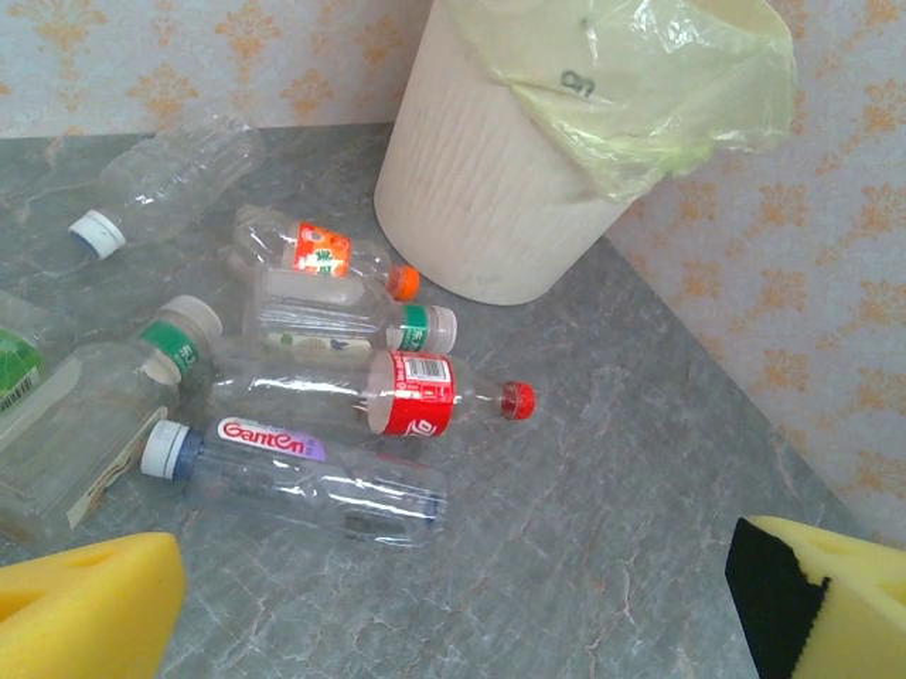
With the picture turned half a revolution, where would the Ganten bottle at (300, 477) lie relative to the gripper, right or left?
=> right
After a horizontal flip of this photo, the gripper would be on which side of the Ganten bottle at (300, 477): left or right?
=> left
